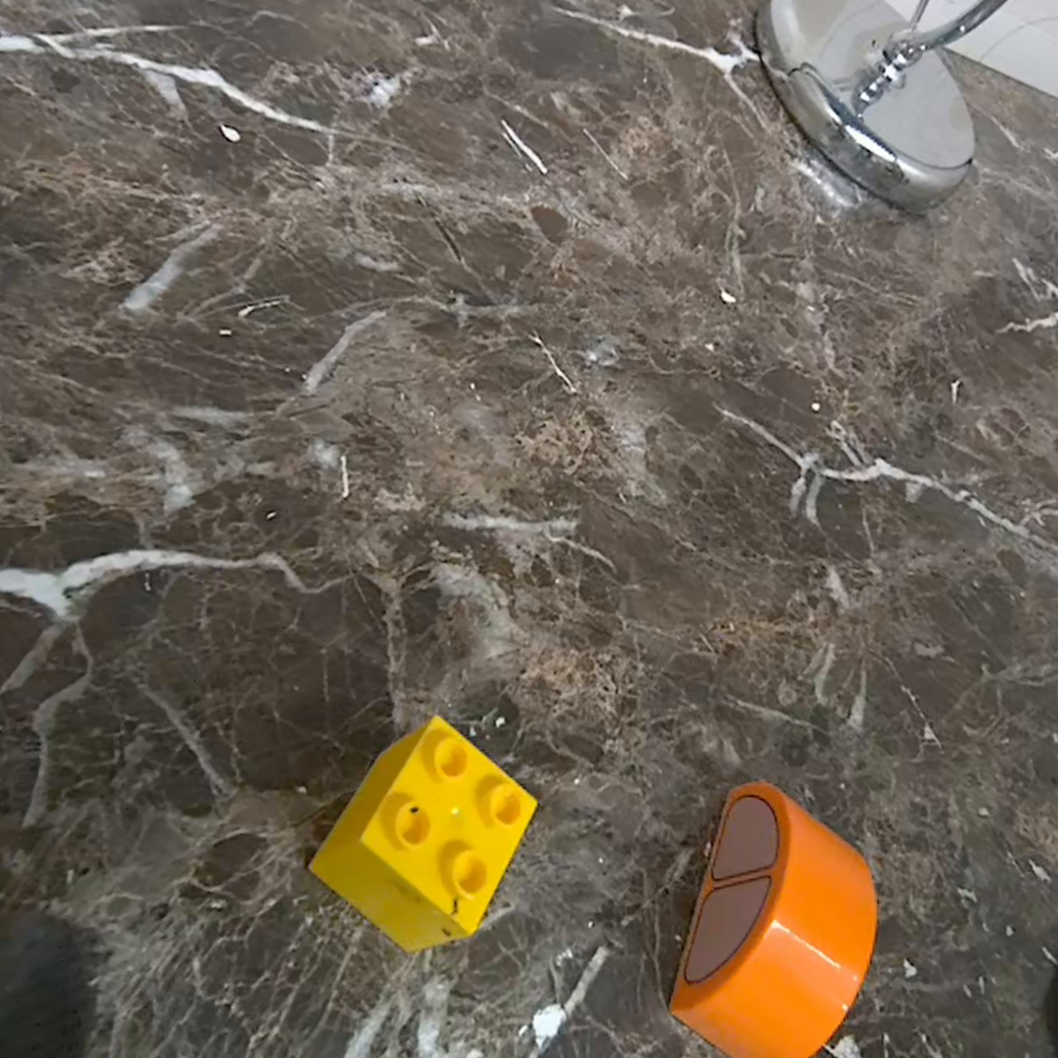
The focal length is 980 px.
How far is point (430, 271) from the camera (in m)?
0.337
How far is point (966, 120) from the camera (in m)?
0.564
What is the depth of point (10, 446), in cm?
24.3
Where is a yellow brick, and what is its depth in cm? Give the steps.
Pixel: (421, 843)
Endpoints: (367, 915), (494, 765)
Apparent span = sqrt((494 - 367)^2 + (915 - 765)^2) = 197 px
Actual span ≈ 4.2 cm
Distance = focal length * actual span / apparent span = 980 * 4.2 / 197 = 20.9 cm
